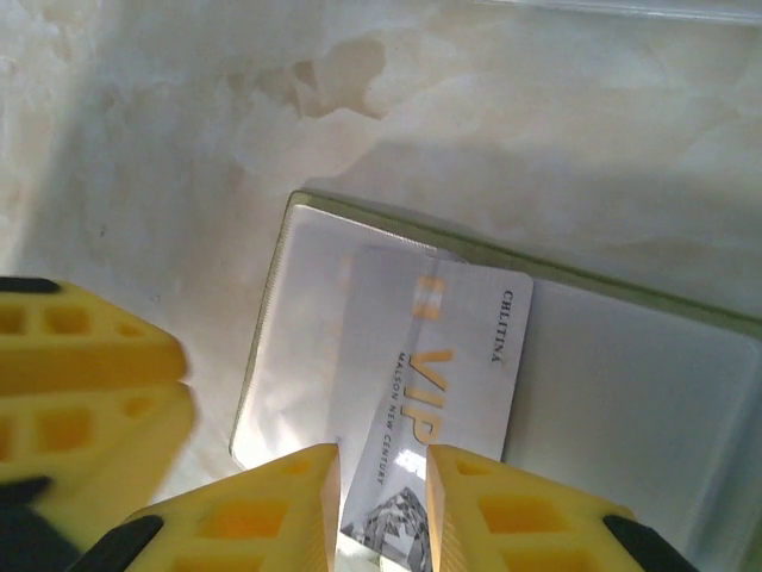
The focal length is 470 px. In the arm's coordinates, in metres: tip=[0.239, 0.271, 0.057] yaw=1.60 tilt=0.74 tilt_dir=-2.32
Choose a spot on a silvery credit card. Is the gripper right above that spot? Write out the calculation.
Silvery credit card: pixel (430, 354)
Spot straight below the gripper: (456, 430)
Gap right in the picture ≈ -0.007 m
Gap up in the picture ≈ 0.020 m
Picture right, in the arm's axes = (cos(yaw), sin(yaw)) = (cos(1.60), sin(1.60)) = (-0.029, 1.000)
Picture up, in the arm's axes = (-sin(yaw), cos(yaw)) = (-1.000, -0.029)
Move = gap right × picture right + gap up × picture up = -0.007 × (-0.029, 1.000) + 0.020 × (-1.000, -0.029) = (-0.020, -0.008) m
Goal = tip + move = (0.239, 0.271) + (-0.020, -0.008) = (0.219, 0.263) m
Length of the move = √((-0.020)² + (-0.008)²) = 0.022 m
Lined up (within 0.02 m)? 0.022 ≥ 0.02, so no
